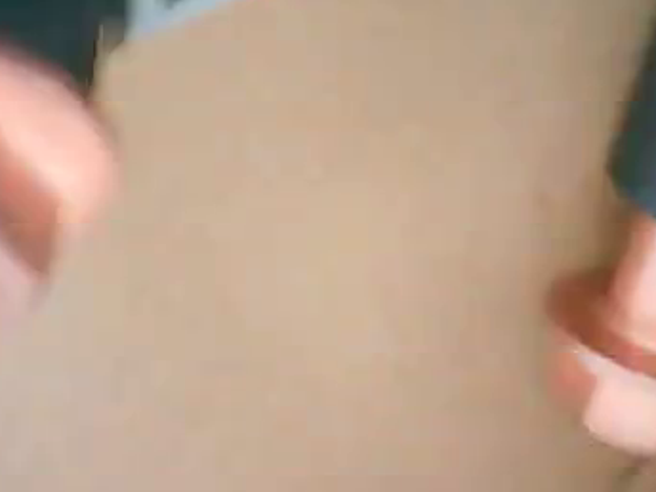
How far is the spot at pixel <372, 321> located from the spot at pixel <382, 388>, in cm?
1.4 centimeters
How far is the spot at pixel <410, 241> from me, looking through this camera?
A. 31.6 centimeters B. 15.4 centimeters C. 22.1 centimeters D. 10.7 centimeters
B. 15.4 centimeters
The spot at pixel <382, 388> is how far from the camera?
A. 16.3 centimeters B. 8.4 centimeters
A. 16.3 centimeters
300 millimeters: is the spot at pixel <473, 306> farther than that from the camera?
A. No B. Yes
A. No
